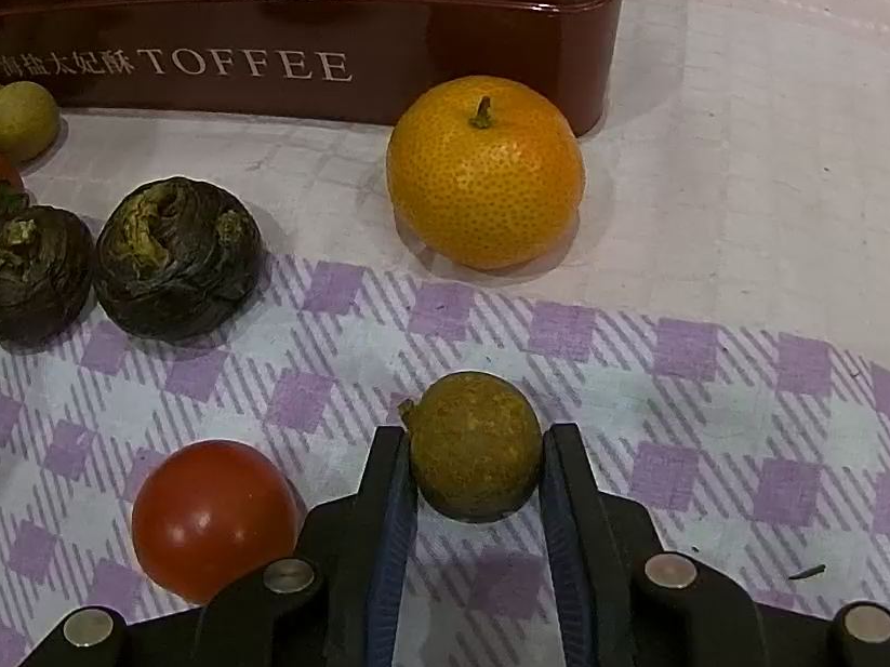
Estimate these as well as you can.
**Question:** Hey, how wide's the small brown-green fruit in meters?
**Answer:** 0.023m.

**Question:** How far would I have to move to get from the small brown-green fruit at pixel (476, 445) to the red tomato at pixel (214, 519) in a straight line in meters?
**Answer:** 0.046m.

**Question:** Need depth of the red tin from the camera. I need it in meters.
**Answer:** 0.154m.

